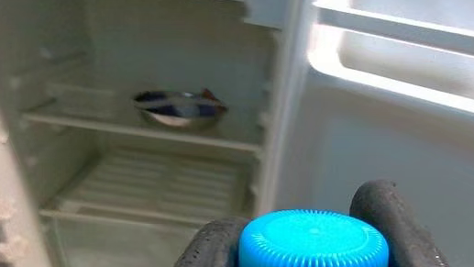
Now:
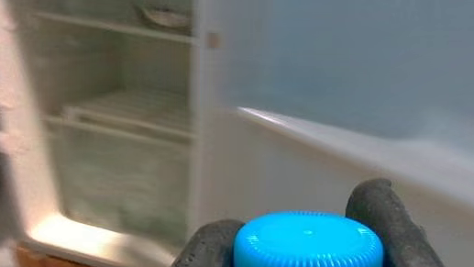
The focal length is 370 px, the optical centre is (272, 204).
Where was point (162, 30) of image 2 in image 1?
[166, 129]
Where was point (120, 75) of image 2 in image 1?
[97, 140]
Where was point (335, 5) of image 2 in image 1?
hidden
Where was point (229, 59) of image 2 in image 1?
hidden
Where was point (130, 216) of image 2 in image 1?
out of view
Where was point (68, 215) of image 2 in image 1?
out of view
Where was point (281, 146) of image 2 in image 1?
out of view
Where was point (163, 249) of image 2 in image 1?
out of view
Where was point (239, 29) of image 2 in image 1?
[291, 196]
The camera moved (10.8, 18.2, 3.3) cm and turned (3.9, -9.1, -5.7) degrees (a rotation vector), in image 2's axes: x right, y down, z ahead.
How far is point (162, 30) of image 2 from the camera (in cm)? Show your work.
In image 1: (166, 129)
Lens distortion: small
With the camera's turn undone = (166, 129) rotated by (-3.9, 9.1, 5.7) degrees = (234, 150)
Shift in y = 150 - 30 = 120 px
Pixels from centre = 150 - 204 = -54 px
Depth = (focal length × move down - pixels from centre × move ahead) / shift = (370 × 18.2 - (-54) × 3.3) / 120 = (6734 - (-178.2)) / 120 = 6912.2 / 120 = 57.6 cm
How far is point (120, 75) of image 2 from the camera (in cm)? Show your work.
In image 1: (97, 140)
Lens distortion: small
With the camera's turn undone = (97, 140) rotated by (-3.9, 9.1, 5.7) degrees = (171, 156)
Shift in y = 156 - 75 = 81 px
Pixels from centre = 156 - 204 = -48 px
Depth = (focal length × move down - pixels from centre × move ahead) / shift = (370 × 18.2 - (-48) × 3.3) / 81 = (6734 - (-158.4)) / 81 = 6892.4 / 81 = 85.1 cm
